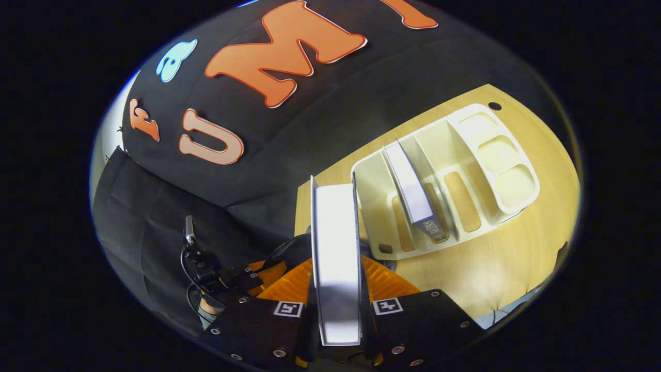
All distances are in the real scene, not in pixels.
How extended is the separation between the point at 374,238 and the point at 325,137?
0.426m

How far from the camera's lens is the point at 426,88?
370 millimetres

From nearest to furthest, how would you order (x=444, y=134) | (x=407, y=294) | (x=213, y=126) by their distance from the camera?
(x=407, y=294) → (x=444, y=134) → (x=213, y=126)

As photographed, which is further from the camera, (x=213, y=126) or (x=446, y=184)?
(x=213, y=126)

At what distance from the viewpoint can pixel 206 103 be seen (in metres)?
0.331

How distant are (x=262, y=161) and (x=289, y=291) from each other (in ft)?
2.118

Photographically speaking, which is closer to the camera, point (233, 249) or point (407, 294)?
point (407, 294)

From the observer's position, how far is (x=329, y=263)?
4.73 inches

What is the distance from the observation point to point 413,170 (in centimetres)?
20.2

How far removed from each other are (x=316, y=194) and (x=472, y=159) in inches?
11.10

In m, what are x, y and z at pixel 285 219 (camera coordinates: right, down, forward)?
(-0.272, 0.196, 0.917)

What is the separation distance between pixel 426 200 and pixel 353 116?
42.8 cm

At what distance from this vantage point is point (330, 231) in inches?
5.11

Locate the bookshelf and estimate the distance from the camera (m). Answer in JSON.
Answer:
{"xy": [372, 207], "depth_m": 0.369}

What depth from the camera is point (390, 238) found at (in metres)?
0.381

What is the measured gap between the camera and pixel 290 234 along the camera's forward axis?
101.3cm

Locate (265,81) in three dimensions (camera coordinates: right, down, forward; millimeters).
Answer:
(-178, -328, 325)

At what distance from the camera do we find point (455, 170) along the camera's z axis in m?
0.332
